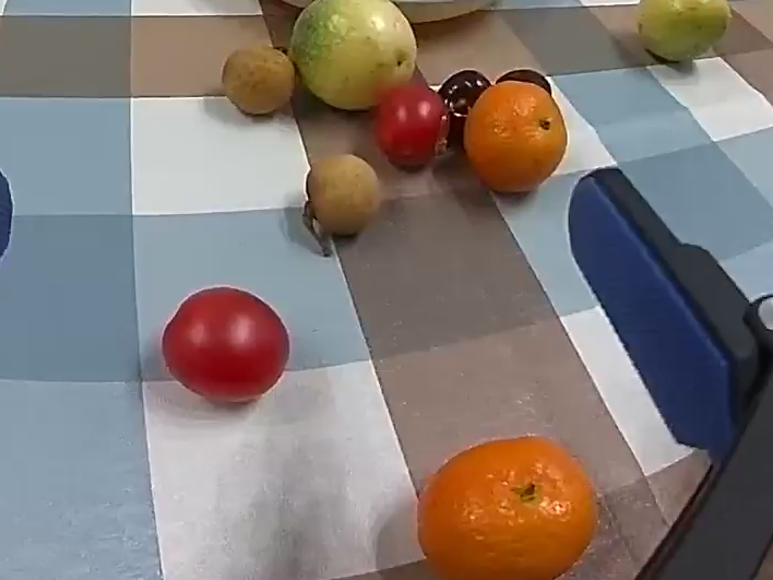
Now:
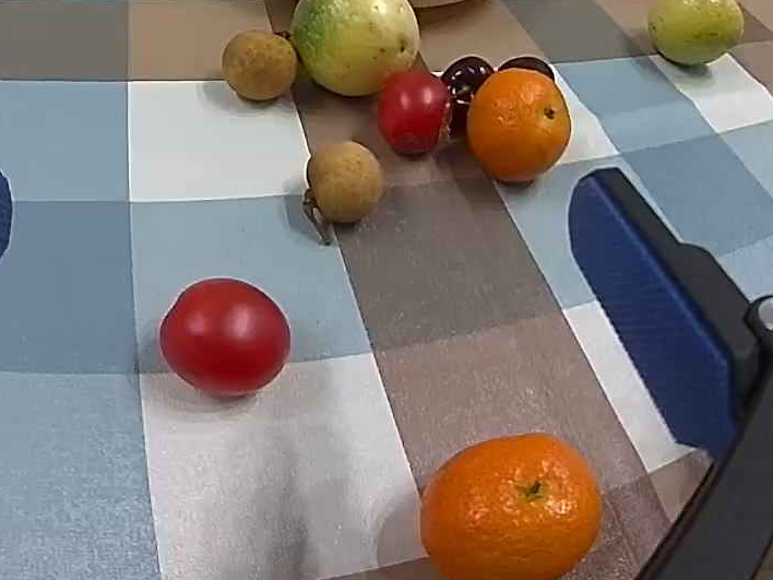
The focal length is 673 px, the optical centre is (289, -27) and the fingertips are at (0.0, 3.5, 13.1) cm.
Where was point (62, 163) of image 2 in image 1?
[66, 178]
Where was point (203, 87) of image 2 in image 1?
[204, 103]
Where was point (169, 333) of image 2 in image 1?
[171, 342]
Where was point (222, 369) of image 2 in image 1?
[222, 376]
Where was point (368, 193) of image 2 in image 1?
[365, 205]
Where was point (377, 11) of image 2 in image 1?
[374, 26]
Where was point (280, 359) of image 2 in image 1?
[279, 366]
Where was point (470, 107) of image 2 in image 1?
[466, 120]
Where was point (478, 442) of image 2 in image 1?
[474, 446]
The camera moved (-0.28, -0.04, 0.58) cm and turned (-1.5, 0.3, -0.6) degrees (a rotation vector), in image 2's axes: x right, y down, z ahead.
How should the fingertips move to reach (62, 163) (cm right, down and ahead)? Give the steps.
Same point in image 1: (66, 178)
Lens distortion: too large to triangulate
Depth by eye ≈ 24.9 cm
Right of the camera ≈ -9.0 cm
Down from the camera ≈ 7.5 cm
Offset = (right, down, depth) - fingertips = (-9.0, 7.5, 24.9) - (0.0, 3.5, 13.1) = (-9.0, 4.0, 11.8) cm
If I closed now, would that point be between the fingertips? no
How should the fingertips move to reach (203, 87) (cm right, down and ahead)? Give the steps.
Same point in image 1: (204, 103)
Lens distortion: small
Corrected for the turn = (204, 103) rotated by (1.5, -0.3, 0.6) degrees = (200, 84)
Shift in x = 200 - 203 = -3 px, too small to triangulate
Depth by eye ≈ 30.3 cm
Right of the camera = (x - centre x) × depth / focal length = (203 - 289) × 30.3 / 673 = -3.9 cm
Down from the camera = (y - centre y) × depth / focal length = (87 - (-27)) × 30.3 / 673 = 5.1 cm
Offset = (right, down, depth) - fingertips = (-3.9, 5.1, 30.3) - (0.0, 3.5, 13.1) = (-3.9, 1.6, 17.2) cm
If I closed now, would that point be between the fingertips? no
